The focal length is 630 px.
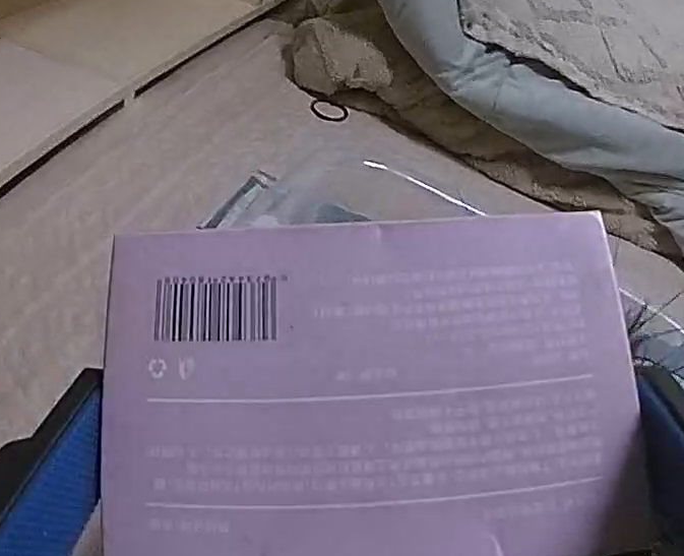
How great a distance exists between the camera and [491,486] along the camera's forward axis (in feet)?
0.321

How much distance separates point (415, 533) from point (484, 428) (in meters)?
0.021

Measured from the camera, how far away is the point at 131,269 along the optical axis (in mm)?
111

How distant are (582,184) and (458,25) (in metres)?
0.255

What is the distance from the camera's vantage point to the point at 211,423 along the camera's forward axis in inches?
4.02

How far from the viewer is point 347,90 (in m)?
0.782

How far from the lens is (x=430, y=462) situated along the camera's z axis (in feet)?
0.326

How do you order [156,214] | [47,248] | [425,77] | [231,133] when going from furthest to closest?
[425,77] > [231,133] > [156,214] > [47,248]

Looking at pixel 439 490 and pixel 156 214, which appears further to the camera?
pixel 156 214

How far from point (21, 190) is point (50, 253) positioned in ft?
0.296

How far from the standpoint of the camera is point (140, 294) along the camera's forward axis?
0.110m

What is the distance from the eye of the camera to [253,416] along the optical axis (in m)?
0.103

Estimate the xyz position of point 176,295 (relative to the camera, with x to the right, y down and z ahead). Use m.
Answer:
(-0.030, 0.003, 0.109)

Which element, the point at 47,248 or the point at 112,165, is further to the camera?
the point at 112,165

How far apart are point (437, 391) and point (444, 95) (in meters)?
0.684

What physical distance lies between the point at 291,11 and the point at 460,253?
0.957 m

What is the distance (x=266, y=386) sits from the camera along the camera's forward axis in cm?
10.4

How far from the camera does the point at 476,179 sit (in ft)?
2.501

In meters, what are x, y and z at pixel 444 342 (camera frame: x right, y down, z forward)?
(0.017, 0.011, 0.106)

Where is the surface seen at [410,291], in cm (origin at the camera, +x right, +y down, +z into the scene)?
(1.2, 0.2, 10.9)

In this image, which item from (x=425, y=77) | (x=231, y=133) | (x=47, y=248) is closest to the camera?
(x=47, y=248)

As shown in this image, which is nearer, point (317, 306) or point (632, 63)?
point (317, 306)

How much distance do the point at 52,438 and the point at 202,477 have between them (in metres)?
0.026
